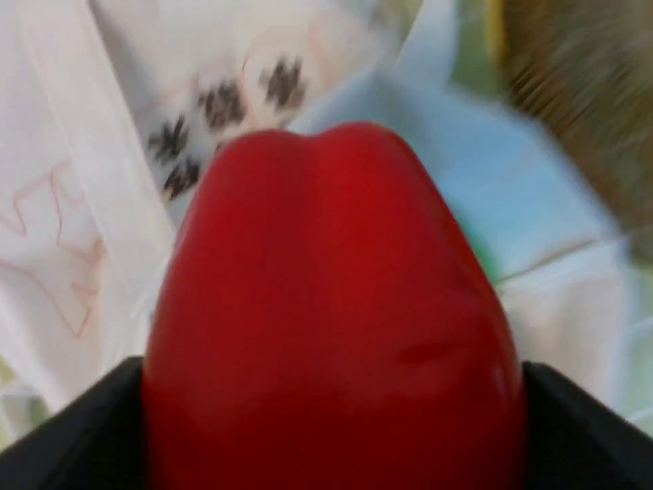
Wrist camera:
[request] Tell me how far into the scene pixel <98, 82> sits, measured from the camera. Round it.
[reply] 0.23 m
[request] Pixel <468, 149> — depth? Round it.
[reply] 0.24 m
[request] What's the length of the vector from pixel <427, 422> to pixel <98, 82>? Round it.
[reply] 0.19 m
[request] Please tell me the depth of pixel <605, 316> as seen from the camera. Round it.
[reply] 0.23 m
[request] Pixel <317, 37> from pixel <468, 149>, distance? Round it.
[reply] 0.08 m
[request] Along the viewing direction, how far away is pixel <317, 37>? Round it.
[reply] 0.26 m
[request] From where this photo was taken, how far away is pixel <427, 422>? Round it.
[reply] 0.09 m
